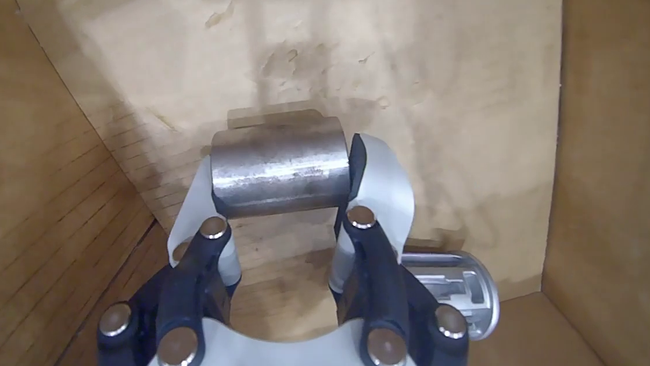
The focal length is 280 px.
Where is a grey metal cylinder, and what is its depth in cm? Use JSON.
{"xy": [264, 169], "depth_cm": 10.0}
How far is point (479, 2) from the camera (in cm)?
11.4
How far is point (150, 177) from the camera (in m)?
0.15
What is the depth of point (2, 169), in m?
0.09
